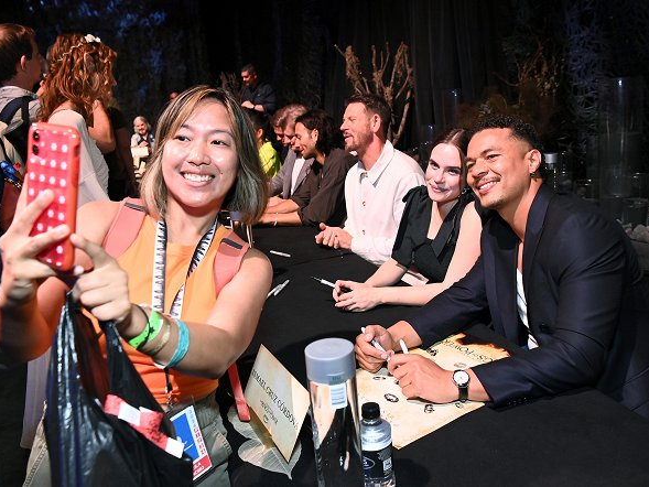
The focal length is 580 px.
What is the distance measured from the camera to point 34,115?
7.61 feet

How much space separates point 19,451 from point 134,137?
6.35 m

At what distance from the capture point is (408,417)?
1130 mm

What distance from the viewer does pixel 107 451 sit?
0.68 m

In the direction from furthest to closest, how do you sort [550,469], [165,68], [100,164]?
[165,68], [100,164], [550,469]

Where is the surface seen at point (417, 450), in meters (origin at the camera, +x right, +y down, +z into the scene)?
(0.16, 0.36, 1.02)

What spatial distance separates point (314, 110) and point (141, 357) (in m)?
3.04

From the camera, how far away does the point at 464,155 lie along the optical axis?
7.19 ft

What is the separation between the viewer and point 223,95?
4.13ft

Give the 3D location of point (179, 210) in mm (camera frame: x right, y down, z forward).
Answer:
(-312, -70, 1248)

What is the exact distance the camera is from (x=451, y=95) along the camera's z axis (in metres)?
4.61

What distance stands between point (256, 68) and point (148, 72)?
7.28ft

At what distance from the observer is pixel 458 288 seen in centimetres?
166

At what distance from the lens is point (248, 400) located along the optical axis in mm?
1189

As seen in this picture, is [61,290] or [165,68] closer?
[61,290]

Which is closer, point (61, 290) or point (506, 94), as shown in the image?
point (61, 290)

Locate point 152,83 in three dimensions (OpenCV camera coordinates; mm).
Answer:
(-3079, -2873, 10412)

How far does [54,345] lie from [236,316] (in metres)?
0.39

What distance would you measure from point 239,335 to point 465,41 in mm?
4753

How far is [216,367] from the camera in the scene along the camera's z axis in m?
0.96

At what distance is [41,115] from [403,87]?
4064 mm

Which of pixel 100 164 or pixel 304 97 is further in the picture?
pixel 304 97

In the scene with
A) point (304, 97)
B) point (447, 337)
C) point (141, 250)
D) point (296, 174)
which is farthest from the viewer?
point (304, 97)
